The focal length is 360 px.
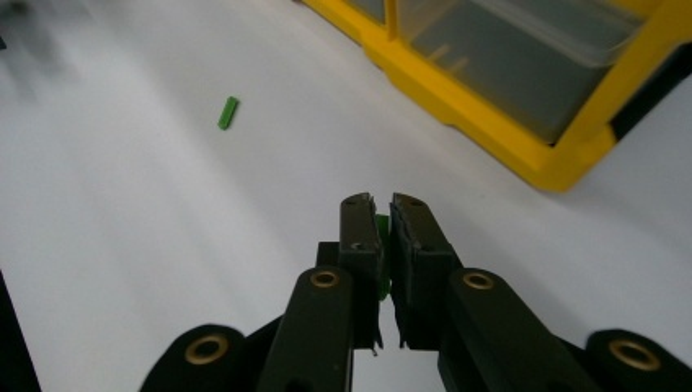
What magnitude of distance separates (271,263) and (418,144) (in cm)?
11.5

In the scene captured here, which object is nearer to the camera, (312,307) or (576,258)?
(312,307)

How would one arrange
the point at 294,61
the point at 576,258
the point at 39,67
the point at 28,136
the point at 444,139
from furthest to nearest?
the point at 39,67 > the point at 28,136 > the point at 294,61 > the point at 444,139 > the point at 576,258

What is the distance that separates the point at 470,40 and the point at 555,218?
0.342ft

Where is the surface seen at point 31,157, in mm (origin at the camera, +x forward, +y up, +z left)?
(276, 30, 246)

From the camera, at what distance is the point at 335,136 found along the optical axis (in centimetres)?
23.4

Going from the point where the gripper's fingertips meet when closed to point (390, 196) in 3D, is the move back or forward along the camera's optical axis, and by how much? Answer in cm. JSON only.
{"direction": "forward", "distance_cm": 10.0}

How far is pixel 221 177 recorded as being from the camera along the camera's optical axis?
9.34 inches

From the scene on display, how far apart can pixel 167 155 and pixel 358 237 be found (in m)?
0.217

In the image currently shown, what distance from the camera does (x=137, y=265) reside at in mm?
223

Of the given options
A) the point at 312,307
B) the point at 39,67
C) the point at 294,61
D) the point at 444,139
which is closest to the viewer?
the point at 312,307

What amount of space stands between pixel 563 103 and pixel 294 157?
0.499 ft

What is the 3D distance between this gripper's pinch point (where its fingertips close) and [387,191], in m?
0.103

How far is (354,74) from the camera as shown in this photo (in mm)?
251

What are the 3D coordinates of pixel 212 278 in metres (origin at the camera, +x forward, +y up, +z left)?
(0.211, -0.049, 0.079)

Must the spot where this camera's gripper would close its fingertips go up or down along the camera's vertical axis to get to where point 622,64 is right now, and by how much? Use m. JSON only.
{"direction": "up", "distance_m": 0.049}

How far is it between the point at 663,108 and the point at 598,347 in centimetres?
22.3

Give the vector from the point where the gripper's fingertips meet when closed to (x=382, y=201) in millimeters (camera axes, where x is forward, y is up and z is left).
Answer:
(99, 3, -13)

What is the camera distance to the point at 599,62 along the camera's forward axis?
0.117 meters

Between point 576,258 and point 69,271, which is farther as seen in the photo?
point 69,271

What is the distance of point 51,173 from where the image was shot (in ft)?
0.874

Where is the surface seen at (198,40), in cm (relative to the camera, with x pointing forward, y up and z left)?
(29.4, 13.0, 12.3)

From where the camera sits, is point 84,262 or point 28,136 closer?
point 84,262

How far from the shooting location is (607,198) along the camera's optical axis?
0.624ft

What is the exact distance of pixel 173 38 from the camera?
0.986 ft

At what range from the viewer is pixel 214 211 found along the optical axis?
0.228 meters

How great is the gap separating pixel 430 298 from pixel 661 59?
10.3 centimetres
